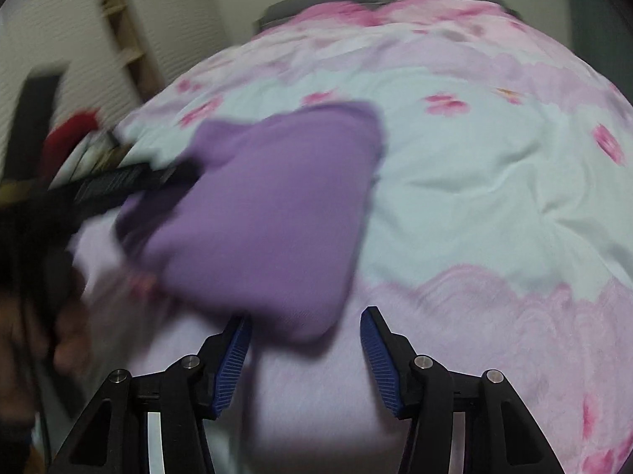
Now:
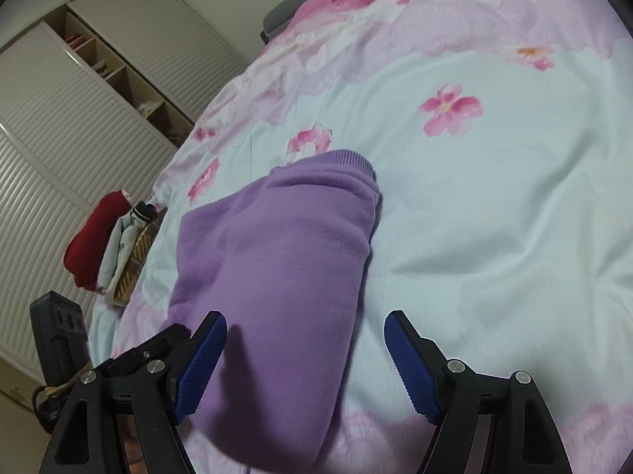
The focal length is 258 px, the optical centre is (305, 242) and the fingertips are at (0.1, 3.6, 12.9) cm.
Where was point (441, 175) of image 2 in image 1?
[436, 136]
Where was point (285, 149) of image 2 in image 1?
[297, 101]
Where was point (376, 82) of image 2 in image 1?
[388, 76]
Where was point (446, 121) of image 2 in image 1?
[442, 109]
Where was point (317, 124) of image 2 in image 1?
[337, 89]
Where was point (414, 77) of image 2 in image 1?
[421, 81]
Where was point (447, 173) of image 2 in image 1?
[440, 136]
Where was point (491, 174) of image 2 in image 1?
[471, 144]
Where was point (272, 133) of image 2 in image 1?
[283, 88]
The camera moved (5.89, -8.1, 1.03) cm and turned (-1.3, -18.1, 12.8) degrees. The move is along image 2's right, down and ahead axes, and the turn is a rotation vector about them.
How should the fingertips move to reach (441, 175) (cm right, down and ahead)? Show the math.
Same point in image 1: (436, 136)
Lens distortion: too large to triangulate
Depth: about 13.1 cm
Right of the camera: about 7.8 cm
Down from the camera: about -3.9 cm
Offset = (right, down, depth) - fingertips = (7.8, -3.9, 13.1) - (0.1, 3.6, 12.9) = (7.7, -7.5, 0.2) cm
Would the fingertips close on that exact spot? no
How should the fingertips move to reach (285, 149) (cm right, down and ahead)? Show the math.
Same point in image 1: (297, 101)
Lens distortion: too large to triangulate
Depth: about 25.8 cm
Right of the camera: about -2.1 cm
Down from the camera: about -9.8 cm
Offset = (right, down, depth) - fingertips = (-2.1, -9.8, 25.8) - (0.1, 3.6, 12.9) = (-2.2, -13.4, 12.9) cm
Would the fingertips close on that exact spot? no
